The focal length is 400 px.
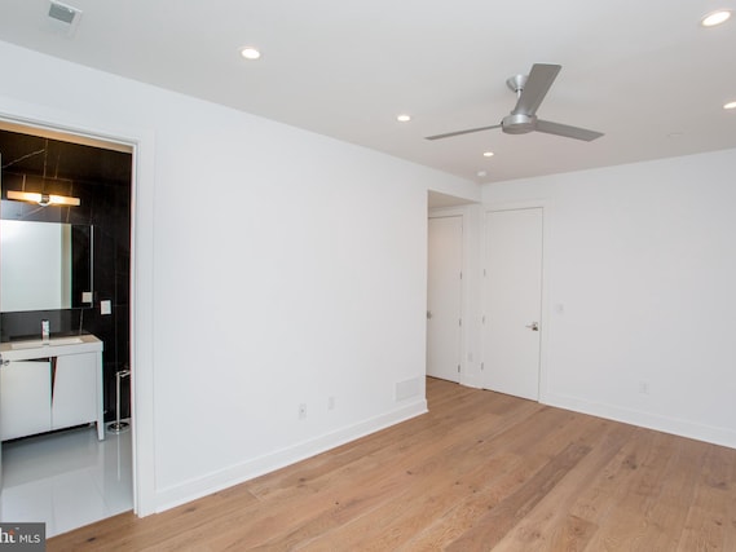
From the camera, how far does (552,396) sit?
183 inches

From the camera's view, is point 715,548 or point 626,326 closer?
point 715,548

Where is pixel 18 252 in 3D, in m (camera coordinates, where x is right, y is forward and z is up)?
(-3.13, 3.64, 0.21)

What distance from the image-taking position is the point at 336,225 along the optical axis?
3.50 m

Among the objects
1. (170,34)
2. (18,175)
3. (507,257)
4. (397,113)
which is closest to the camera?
(170,34)

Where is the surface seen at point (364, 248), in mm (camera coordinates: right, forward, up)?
(-36, 3733, 250)

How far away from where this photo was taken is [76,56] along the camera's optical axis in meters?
2.13

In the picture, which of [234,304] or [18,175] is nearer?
[234,304]

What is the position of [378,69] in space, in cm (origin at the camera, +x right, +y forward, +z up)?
(6, 223, 114)

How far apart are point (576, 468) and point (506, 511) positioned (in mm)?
939

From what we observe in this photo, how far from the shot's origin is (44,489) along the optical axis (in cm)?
275

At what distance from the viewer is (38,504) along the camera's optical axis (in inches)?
101

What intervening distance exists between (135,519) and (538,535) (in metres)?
2.39

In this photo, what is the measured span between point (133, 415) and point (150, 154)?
158cm

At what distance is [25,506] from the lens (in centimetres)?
254

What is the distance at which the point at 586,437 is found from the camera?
3.75m

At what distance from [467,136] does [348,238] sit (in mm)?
1307

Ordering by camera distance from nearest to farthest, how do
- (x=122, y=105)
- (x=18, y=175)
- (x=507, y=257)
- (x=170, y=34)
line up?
1. (x=170, y=34)
2. (x=122, y=105)
3. (x=18, y=175)
4. (x=507, y=257)

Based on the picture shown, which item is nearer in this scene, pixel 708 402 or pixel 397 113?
pixel 397 113

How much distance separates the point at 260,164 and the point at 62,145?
5.46 feet

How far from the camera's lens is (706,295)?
3702 millimetres

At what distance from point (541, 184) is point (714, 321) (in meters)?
2.15

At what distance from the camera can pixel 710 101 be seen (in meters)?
2.55
